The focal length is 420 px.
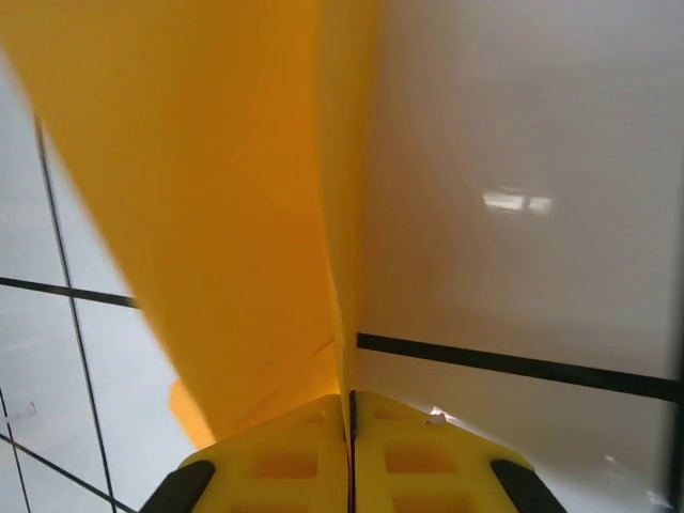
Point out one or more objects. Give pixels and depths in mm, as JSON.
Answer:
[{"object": "paper plane", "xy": [214, 213], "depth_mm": 113}]

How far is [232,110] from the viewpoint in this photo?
0.102 metres

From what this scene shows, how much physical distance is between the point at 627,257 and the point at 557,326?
0.018 m

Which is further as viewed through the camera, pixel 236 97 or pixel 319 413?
pixel 236 97

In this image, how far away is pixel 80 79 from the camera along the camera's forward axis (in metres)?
0.129

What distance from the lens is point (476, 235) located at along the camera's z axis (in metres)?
0.085

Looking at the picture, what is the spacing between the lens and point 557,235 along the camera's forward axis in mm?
77

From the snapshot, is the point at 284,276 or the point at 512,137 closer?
the point at 512,137

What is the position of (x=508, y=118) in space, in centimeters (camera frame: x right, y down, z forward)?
(3.1, -2.6, 7.7)

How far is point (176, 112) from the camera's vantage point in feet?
0.361

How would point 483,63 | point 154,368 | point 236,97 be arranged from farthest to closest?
1. point 154,368
2. point 236,97
3. point 483,63

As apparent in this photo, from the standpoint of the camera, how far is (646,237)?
0.070 meters

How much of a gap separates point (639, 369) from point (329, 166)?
7.2 cm

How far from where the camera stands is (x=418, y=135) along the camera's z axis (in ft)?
0.283

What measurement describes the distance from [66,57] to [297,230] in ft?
0.318

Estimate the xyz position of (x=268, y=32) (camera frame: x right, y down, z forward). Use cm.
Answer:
(-1.6, -5.1, 9.4)

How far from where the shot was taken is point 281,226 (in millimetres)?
106

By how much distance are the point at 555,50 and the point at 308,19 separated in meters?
0.050
